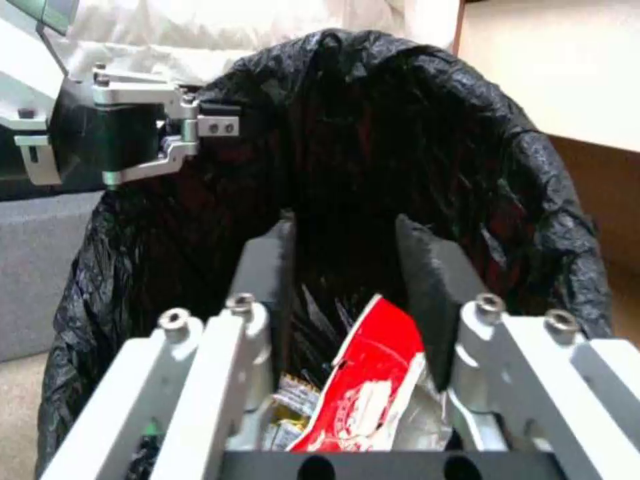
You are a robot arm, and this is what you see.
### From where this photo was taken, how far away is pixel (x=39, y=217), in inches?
Close to 16.8 inches.

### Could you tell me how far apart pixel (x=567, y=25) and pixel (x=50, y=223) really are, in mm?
~719 millimeters

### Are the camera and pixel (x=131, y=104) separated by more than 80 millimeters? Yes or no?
yes

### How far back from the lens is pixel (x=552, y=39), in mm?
About 443 millimeters.

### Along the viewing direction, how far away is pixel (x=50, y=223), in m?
Maybe 0.436 meters.

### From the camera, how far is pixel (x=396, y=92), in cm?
I'd estimate 22.1 centimeters.

